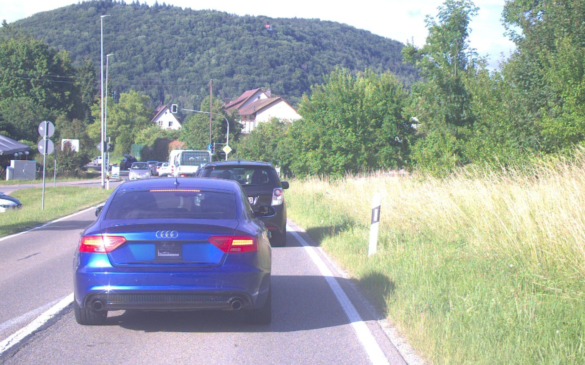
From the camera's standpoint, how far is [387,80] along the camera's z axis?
71197 mm

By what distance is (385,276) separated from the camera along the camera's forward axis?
13221 mm

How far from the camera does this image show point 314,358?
8.52m

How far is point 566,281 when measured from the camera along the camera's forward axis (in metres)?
11.8

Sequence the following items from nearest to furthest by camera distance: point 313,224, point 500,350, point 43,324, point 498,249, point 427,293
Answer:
1. point 500,350
2. point 43,324
3. point 427,293
4. point 498,249
5. point 313,224

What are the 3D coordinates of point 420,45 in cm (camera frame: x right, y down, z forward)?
(627, -667, 5255)

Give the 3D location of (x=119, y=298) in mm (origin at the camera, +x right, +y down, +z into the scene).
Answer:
(-1457, 971, 9059)

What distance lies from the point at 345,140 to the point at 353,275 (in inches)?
1650

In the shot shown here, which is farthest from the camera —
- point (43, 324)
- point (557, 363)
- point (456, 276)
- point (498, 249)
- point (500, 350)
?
point (498, 249)

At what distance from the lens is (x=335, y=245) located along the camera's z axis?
19284mm

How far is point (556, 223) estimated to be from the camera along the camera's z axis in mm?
12285

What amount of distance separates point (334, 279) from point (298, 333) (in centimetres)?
453

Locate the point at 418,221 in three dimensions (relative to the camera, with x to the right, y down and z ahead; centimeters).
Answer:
(241, 74, 2046)

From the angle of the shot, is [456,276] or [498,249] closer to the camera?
[456,276]

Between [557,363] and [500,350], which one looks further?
[500,350]

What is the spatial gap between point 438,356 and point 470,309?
4.15 ft

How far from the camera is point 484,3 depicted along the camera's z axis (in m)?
35.6

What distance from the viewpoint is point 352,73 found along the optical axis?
191 ft

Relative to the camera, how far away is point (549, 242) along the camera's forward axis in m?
12.5

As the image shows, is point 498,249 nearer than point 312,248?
Yes

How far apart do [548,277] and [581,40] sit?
1215cm

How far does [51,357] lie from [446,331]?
3225mm

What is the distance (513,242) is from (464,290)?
3316mm
